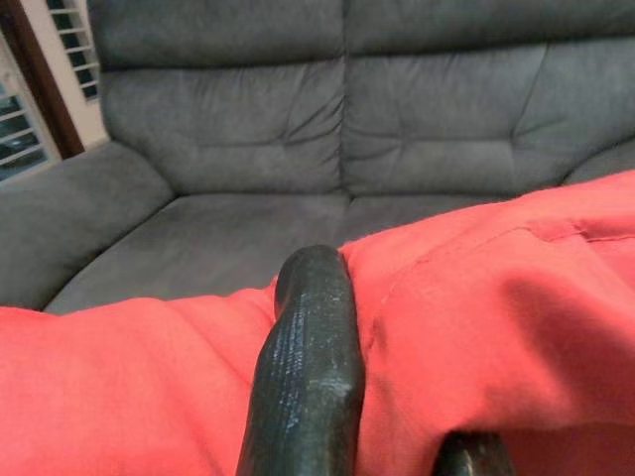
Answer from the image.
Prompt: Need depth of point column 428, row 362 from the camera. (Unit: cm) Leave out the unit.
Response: 5.6

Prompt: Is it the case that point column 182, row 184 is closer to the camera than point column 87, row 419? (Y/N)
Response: N.

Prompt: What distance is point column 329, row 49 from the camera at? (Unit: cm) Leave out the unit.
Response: 92.7

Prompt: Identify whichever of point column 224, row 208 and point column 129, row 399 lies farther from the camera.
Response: point column 224, row 208

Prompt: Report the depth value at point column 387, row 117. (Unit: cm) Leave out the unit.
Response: 91.7

